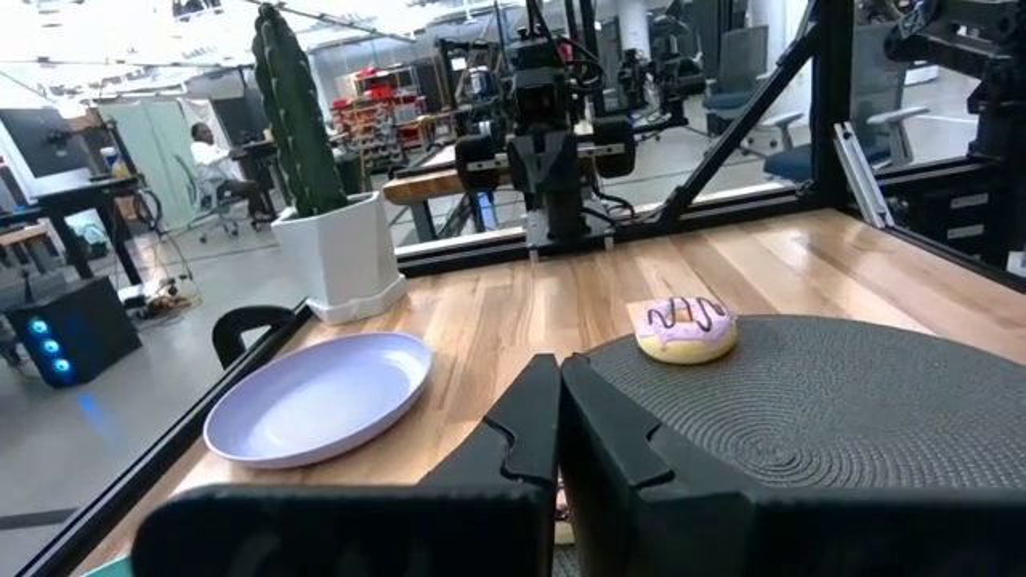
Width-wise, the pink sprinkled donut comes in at 78 mm.
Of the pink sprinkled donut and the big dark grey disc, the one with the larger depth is the pink sprinkled donut.
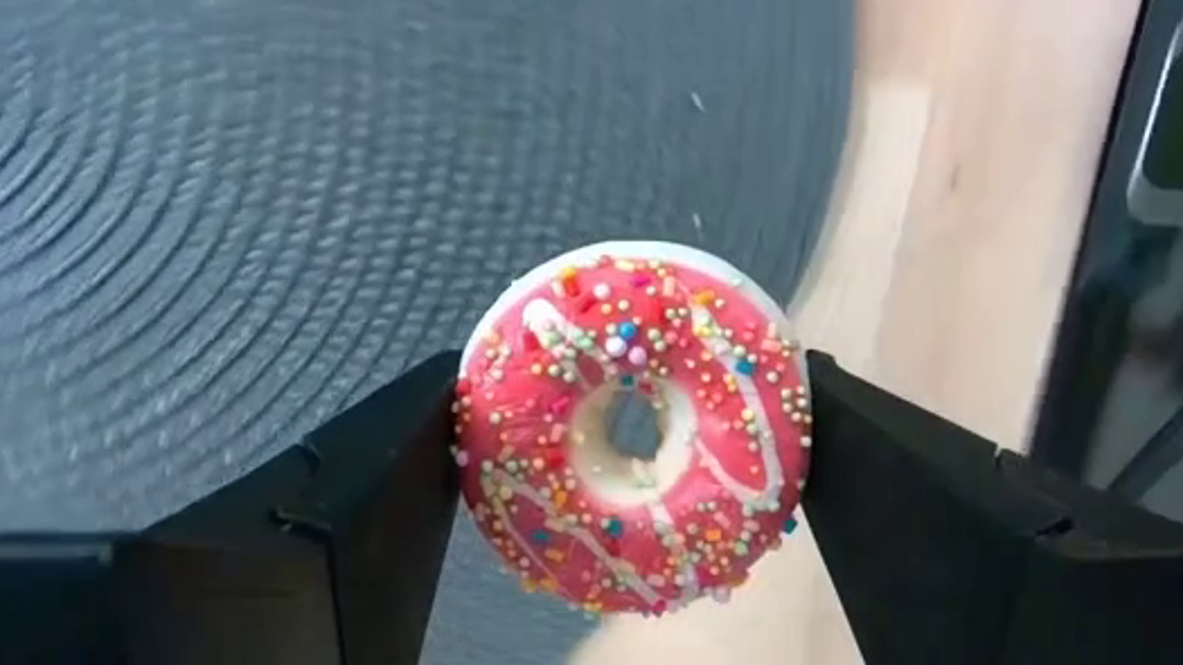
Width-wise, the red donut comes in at 43 mm.
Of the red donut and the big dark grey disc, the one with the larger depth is the big dark grey disc.
